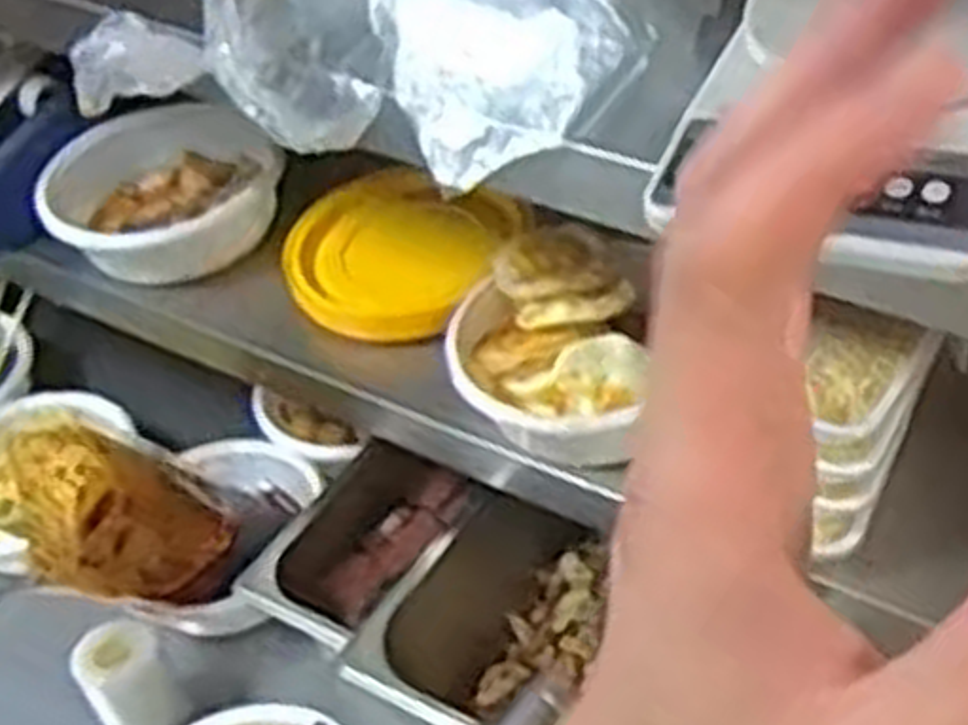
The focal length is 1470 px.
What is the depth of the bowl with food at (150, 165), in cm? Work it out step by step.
Edges: (33, 194), (278, 194)
True size: about 18.2 cm
Size in pixels = 278 - 33 = 245 px
Distance from the camera = focal length * true size / size in pixels = 1470 * 18.2 / 245 = 109.2 cm
